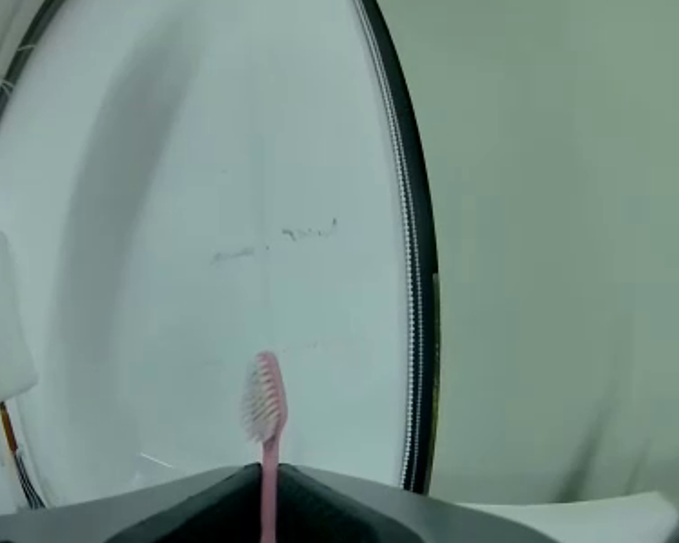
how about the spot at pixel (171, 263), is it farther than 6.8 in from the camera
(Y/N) Y.
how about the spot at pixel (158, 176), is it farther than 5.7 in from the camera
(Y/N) Y.
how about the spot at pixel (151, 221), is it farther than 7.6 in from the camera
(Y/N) Y.
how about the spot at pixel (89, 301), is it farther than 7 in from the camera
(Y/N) Y.
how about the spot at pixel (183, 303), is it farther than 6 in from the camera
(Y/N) Y.
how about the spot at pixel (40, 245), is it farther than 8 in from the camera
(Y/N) Y.
